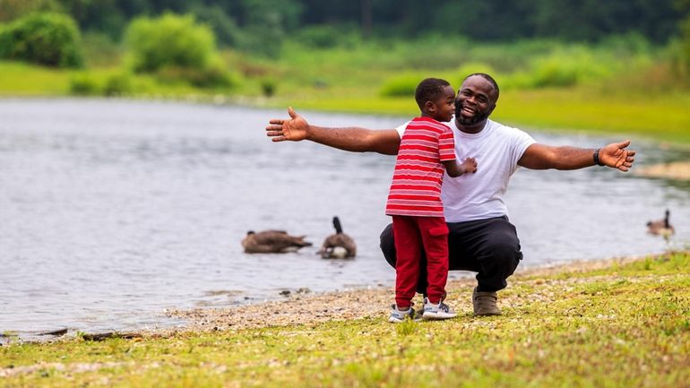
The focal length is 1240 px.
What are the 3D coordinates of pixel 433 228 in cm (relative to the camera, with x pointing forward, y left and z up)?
(936, -67, -26)

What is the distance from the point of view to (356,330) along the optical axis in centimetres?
945

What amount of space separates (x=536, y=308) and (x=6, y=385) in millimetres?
4937

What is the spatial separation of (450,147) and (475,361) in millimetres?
2326

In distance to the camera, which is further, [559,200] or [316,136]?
[559,200]

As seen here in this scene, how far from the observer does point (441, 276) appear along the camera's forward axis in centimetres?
953

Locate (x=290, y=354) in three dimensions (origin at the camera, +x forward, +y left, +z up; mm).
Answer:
(8133, 356, -1054)

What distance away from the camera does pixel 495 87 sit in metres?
9.64

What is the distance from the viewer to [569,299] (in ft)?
37.3

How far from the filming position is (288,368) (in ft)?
24.8

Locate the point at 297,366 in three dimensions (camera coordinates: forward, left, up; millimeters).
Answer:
(7633, 290, -1061)

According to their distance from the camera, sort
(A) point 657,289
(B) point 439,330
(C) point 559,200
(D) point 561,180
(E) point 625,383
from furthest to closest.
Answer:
(D) point 561,180 > (C) point 559,200 > (A) point 657,289 > (B) point 439,330 > (E) point 625,383

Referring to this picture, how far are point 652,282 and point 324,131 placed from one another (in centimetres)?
443

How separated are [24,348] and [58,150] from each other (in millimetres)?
29838

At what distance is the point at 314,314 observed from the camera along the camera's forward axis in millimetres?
11758

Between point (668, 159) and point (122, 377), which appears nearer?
point (122, 377)

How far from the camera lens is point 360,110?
63406mm

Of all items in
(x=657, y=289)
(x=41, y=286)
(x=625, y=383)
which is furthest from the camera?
(x=41, y=286)

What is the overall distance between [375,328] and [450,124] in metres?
1.71

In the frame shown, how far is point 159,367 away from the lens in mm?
7801

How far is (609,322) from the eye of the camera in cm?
912

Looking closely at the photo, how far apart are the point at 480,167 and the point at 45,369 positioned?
146 inches

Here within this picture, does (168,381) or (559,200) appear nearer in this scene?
(168,381)
